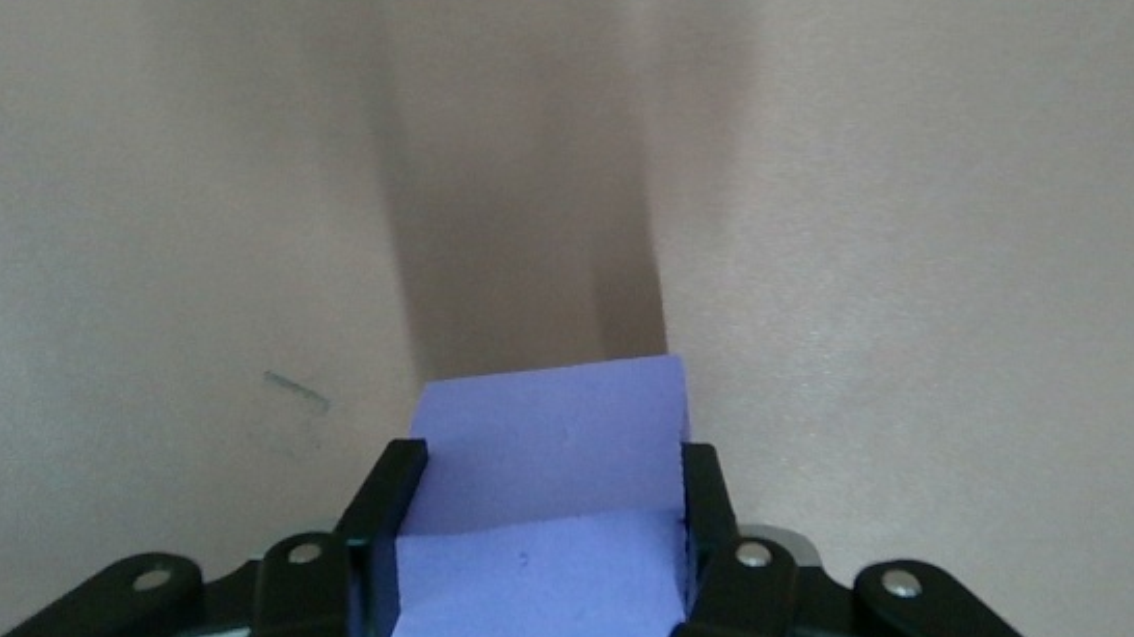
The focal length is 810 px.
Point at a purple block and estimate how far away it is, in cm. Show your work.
Location: (538, 523)
Endpoints: (401, 527), (684, 527)
Apparent size = 684 - 401 = 283 px
True size ≈ 4.7 cm
Depth = focal length × true size / apparent size = 810 × 4.7 / 283 = 13.5 cm
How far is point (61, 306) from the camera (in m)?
0.224
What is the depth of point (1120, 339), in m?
0.202
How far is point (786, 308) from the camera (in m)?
0.207
